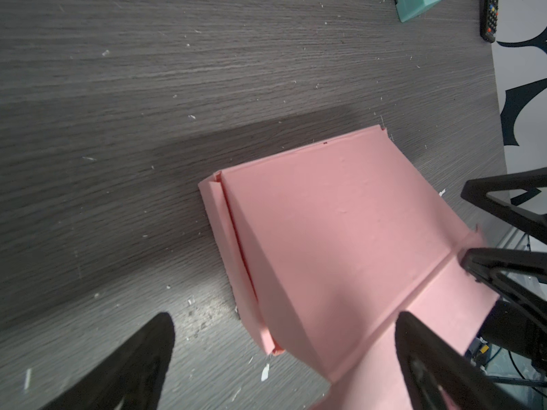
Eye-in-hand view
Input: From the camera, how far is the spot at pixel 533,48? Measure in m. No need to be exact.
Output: Roughly 0.41 m.
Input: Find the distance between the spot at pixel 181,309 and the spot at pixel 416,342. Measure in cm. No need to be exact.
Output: Just about 13 cm.
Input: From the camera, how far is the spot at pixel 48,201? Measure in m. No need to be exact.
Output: Close to 0.12 m.
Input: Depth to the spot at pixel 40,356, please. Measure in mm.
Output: Estimated at 123 mm.
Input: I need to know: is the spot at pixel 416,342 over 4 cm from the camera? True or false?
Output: true
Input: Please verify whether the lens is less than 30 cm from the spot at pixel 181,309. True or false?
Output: true
